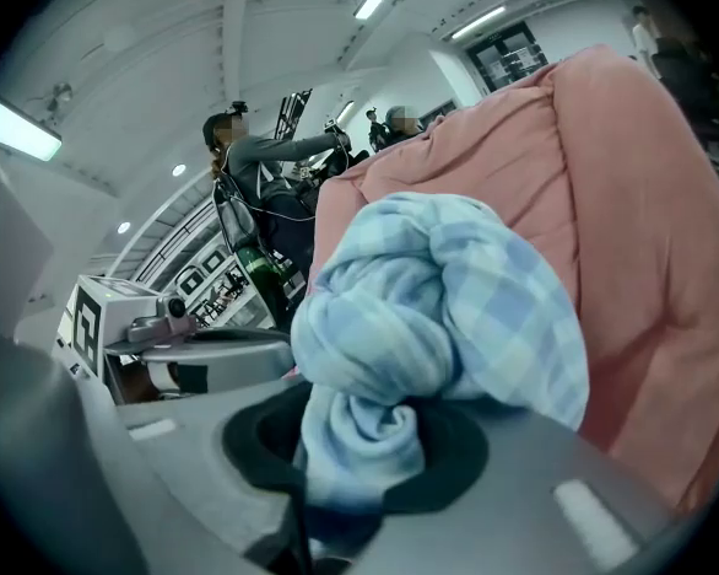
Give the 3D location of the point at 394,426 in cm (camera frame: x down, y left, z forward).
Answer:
(5.5, -1.4, 6.3)

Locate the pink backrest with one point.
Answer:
(652, 274)

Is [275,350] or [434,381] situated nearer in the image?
[434,381]

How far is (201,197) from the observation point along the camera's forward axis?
1760 mm

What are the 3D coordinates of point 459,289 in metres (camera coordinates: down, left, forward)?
(0.001, -0.041, 0.072)

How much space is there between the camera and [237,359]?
0.096 m

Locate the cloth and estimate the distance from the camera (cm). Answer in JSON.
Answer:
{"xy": [443, 311], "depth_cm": 7.8}

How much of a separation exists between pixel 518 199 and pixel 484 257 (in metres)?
0.232

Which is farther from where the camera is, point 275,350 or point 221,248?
point 221,248

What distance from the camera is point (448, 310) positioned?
2.97 inches

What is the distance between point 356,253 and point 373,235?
11mm

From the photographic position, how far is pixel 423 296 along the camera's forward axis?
79mm

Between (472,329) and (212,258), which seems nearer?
(472,329)

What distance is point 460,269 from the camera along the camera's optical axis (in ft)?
0.233

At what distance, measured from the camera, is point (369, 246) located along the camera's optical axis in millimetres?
76

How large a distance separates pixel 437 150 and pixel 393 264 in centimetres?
28.4

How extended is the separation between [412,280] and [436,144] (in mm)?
293

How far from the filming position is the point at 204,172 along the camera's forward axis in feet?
4.743

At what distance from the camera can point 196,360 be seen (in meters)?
0.084
